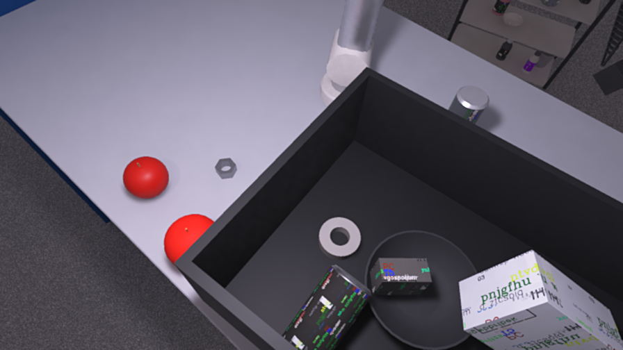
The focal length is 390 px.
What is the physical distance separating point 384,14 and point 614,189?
613 millimetres

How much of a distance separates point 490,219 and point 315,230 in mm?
297

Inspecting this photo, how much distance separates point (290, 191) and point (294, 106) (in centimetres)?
25.1

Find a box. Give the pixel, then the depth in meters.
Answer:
(400, 276), 0.513 meters

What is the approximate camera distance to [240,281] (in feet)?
1.917

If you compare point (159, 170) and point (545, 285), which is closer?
point (545, 285)

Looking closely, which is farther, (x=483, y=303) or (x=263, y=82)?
(x=263, y=82)

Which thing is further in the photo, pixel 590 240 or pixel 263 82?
pixel 263 82

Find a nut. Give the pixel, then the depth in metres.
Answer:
(223, 164), 0.686 metres

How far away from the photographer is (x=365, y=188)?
0.680m

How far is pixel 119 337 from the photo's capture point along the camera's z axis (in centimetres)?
136.1

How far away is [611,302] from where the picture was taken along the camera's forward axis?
59.4cm

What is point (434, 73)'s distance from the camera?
0.846 metres

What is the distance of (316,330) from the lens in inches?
18.95

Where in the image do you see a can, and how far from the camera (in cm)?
(328, 312), 48.4 cm

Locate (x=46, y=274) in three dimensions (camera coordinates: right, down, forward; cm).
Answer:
(-100.5, 37.9, 146.3)

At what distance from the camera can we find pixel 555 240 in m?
0.593

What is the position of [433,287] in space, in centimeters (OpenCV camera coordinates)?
(18.7, 17.2, 59.0)

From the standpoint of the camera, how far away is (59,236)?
154.5 centimetres

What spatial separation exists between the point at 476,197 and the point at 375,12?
341 millimetres
